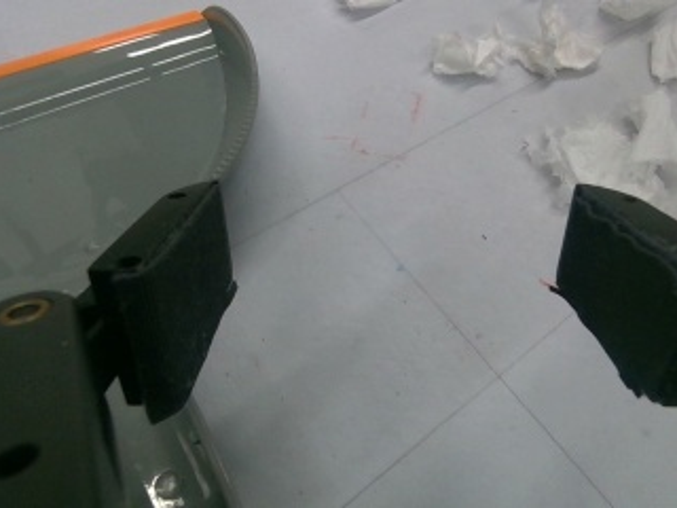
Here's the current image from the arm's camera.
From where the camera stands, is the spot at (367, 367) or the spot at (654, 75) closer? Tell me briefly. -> The spot at (367, 367).
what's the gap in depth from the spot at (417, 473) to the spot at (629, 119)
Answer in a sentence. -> The spot at (629, 119) is farther by 7.3 cm.
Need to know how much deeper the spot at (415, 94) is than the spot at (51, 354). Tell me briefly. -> 14.9 cm more distance.
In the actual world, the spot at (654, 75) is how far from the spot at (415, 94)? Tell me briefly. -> Roughly 12.3 cm.
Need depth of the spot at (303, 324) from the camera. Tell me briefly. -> Depth: 15.7 cm.
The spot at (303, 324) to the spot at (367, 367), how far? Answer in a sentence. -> My estimate is 2.6 cm.
